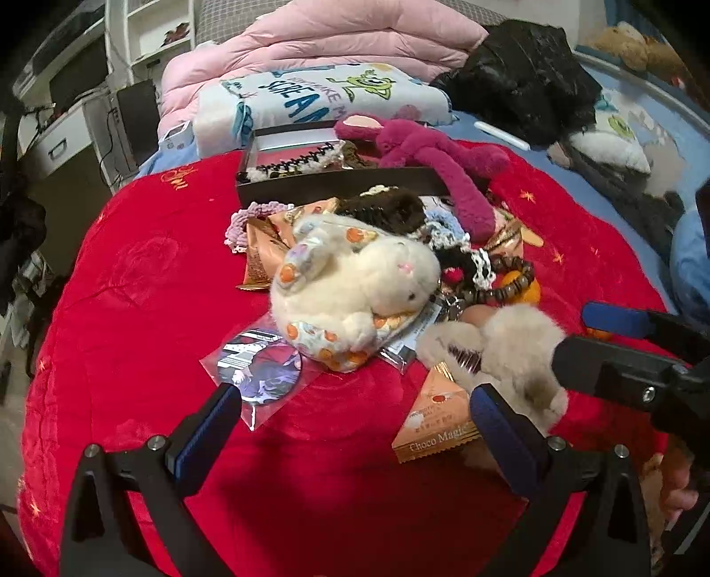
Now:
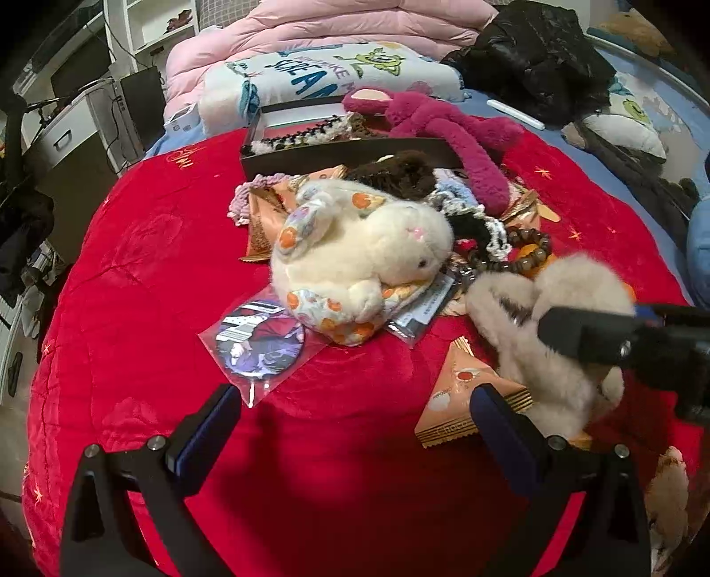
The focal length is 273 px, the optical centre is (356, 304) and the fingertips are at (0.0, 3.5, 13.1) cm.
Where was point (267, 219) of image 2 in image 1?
[265, 250]
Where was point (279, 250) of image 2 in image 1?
[278, 284]
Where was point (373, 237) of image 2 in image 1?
[366, 271]
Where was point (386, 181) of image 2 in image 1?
[377, 216]
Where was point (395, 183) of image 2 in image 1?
[386, 218]
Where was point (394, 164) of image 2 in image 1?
[385, 201]
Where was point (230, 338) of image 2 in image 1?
[231, 365]
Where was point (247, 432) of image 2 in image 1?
[250, 453]
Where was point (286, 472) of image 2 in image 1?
[286, 486]
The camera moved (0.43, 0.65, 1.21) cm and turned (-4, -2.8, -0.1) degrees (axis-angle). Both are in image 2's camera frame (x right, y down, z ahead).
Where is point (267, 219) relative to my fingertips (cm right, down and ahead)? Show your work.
Same point in image 1: (265, 250)
Lens distortion: too large to triangulate
Depth ≈ 17.2 cm
Right of the camera ≈ -6.0 cm
Down from the camera ≈ -5.8 cm
Offset = (right, down, depth) − fingertips = (-6.0, -5.8, 17.2) − (0.0, 3.5, 13.1) = (-6.0, -9.3, 4.1) cm
Between the fingers? no
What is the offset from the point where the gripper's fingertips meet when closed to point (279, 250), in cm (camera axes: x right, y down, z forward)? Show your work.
Same point in image 1: (278, 284)
Lens distortion: too large to triangulate
Depth ≈ 13.4 cm
Right of the camera ≈ -3.9 cm
Down from the camera ≈ -2.8 cm
Offset = (right, down, depth) − fingertips = (-3.9, -2.8, 13.4) − (0.0, 3.5, 13.1) = (-3.9, -6.3, 0.3) cm
Between the fingers? no
